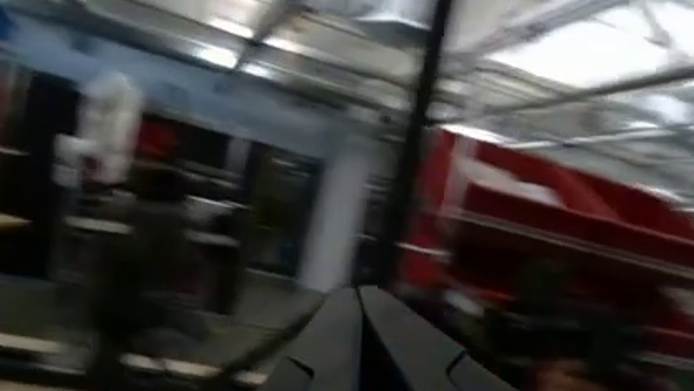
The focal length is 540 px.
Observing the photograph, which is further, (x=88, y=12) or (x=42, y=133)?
(x=88, y=12)

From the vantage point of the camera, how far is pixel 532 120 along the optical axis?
15.204 ft

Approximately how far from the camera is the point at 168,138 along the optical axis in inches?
175.06

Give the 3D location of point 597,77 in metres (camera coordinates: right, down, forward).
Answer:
(1.860, -0.881, 4.212)

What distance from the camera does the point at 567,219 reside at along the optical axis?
5.939ft

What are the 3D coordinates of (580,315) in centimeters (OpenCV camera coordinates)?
(38.5, 20.0, 91.2)

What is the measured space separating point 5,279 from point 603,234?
350.5 cm

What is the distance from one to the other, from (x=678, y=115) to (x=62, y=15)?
4956 millimetres

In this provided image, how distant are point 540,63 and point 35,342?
161.78 inches

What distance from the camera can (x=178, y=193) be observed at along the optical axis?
0.600 m

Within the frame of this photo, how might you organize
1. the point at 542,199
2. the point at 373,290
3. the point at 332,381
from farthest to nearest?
the point at 542,199
the point at 373,290
the point at 332,381

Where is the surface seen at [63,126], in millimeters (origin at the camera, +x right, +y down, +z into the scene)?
(-1946, -473, 3544)

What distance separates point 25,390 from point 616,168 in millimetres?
4793

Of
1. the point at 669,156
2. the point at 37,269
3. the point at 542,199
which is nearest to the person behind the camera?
the point at 542,199

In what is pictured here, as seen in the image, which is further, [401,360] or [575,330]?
[575,330]

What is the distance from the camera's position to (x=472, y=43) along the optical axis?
13.158 ft

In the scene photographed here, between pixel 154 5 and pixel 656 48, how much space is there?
376.3cm

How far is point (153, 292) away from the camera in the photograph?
67.0 centimetres

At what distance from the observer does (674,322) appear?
201.7cm

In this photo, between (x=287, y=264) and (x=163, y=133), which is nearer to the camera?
(x=163, y=133)

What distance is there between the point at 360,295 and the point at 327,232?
4789mm

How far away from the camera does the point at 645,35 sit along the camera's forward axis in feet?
12.350

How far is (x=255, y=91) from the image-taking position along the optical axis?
4.786 meters
